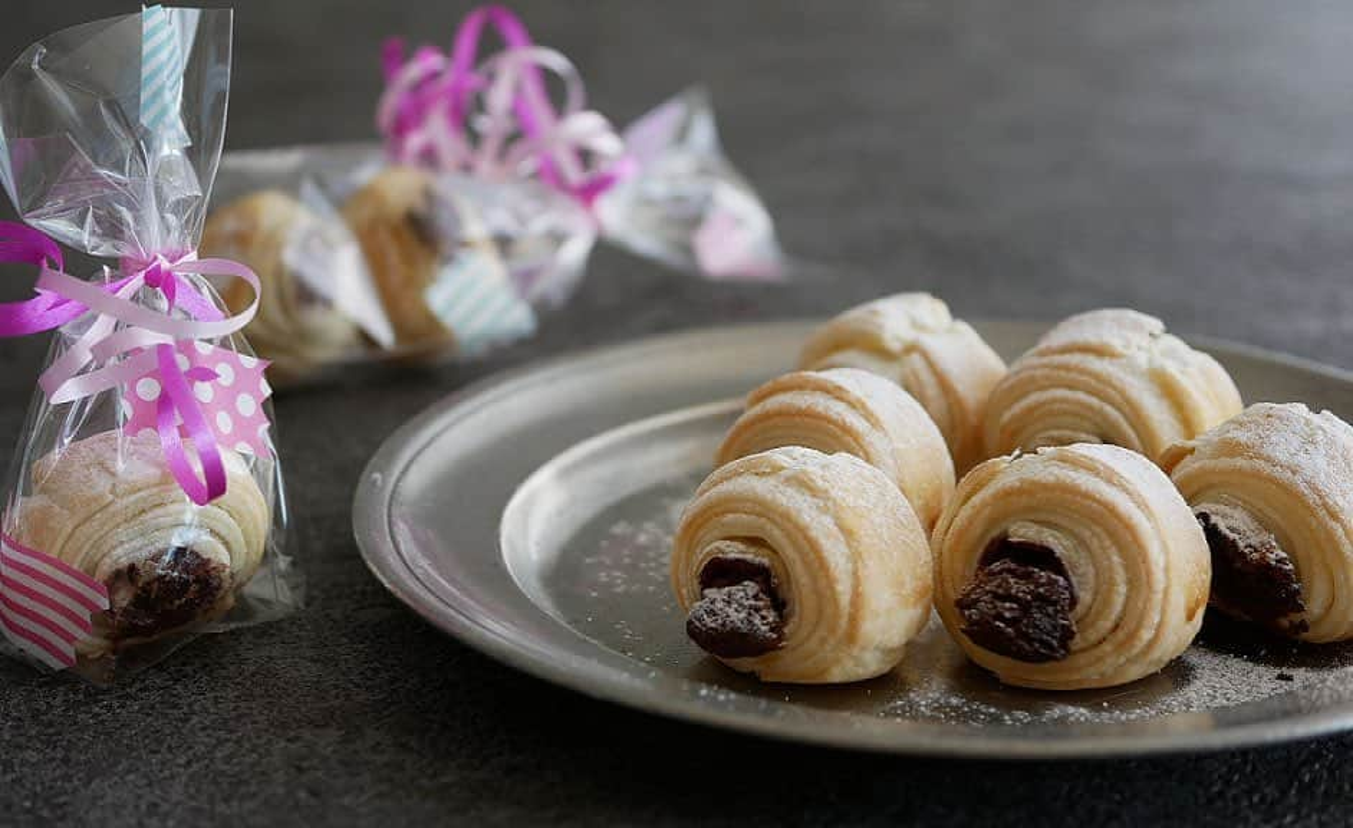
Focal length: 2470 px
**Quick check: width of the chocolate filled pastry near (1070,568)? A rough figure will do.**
approx. 2 inches

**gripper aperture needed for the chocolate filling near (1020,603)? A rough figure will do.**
approx. 1 inch

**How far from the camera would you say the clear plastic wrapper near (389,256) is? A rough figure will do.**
approx. 27 inches

